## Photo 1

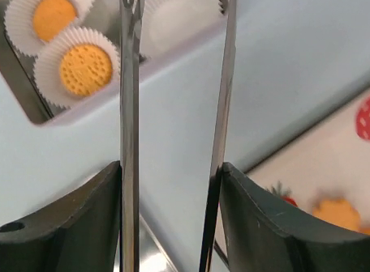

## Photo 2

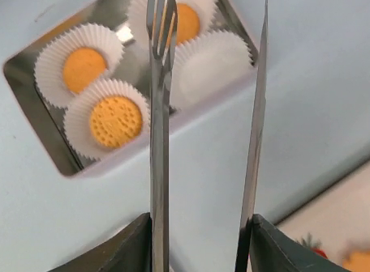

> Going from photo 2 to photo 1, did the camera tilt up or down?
down
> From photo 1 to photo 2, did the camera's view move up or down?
up
